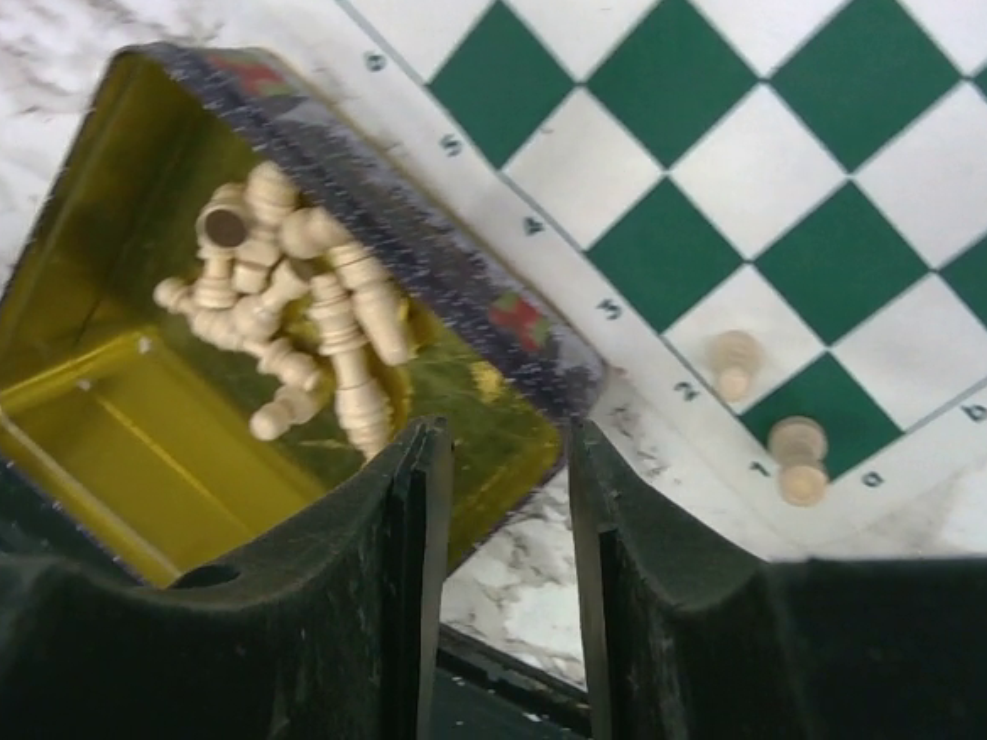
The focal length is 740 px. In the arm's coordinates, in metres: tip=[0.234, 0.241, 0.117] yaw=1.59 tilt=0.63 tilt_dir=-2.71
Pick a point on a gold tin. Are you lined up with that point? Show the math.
Gold tin: at (109, 402)
Spot straight below the gripper: (603, 307)
Error right in the image ~ -0.211 m
Error up in the image ~ -0.055 m
Image right, in the arm's axes = (cos(yaw), sin(yaw)) = (cos(1.59), sin(1.59)) = (-0.019, 1.000)
Image up, in the arm's axes = (-sin(yaw), cos(yaw)) = (-1.000, -0.019)
Move = error right * image right + error up * image up = -0.211 * (-0.019, 1.000) + (-0.055) * (-1.000, -0.019) = (0.059, -0.210) m
Goal = tip + move = (0.234, 0.241) + (0.059, -0.210) = (0.293, 0.031) m
Distance to move = sqrt(0.059**2 + (-0.210)**2) = 0.218 m
Lined up (within 0.02 m)? 0.218 >= 0.02, so no
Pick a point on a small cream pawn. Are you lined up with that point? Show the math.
Small cream pawn: at (795, 436)
Spot straight below the gripper: (603, 307)
Error right in the image ~ 0.063 m
Error up in the image ~ -0.036 m
Image right, in the arm's axes = (cos(yaw), sin(yaw)) = (cos(1.59), sin(1.59)) = (-0.019, 1.000)
Image up, in the arm's axes = (-sin(yaw), cos(yaw)) = (-1.000, -0.019)
Move = error right * image right + error up * image up = 0.063 * (-0.019, 1.000) + (-0.036) * (-1.000, -0.019) = (0.035, 0.064) m
Goal = tip + move = (0.234, 0.241) + (0.035, 0.064) = (0.269, 0.305) m
Distance to move = sqrt(0.035**2 + 0.064**2) = 0.073 m
Lined up (within 0.02 m)? 0.073 >= 0.02, so no
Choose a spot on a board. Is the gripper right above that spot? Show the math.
Board: at (785, 132)
Spot straight below the gripper: (603, 307)
Error right in the image ~ 0.052 m
Error up in the image ~ 0.055 m
Image right, in the arm's axes = (cos(yaw), sin(yaw)) = (cos(1.59), sin(1.59)) = (-0.019, 1.000)
Image up, in the arm's axes = (-sin(yaw), cos(yaw)) = (-1.000, -0.019)
Move = error right * image right + error up * image up = 0.052 * (-0.019, 1.000) + 0.055 * (-1.000, -0.019) = (-0.056, 0.051) m
Goal = tip + move = (0.234, 0.241) + (-0.056, 0.051) = (0.178, 0.292) m
Distance to move = sqrt((-0.056)**2 + 0.051**2) = 0.076 m
Lined up (within 0.02 m)? 0.076 >= 0.02, so no
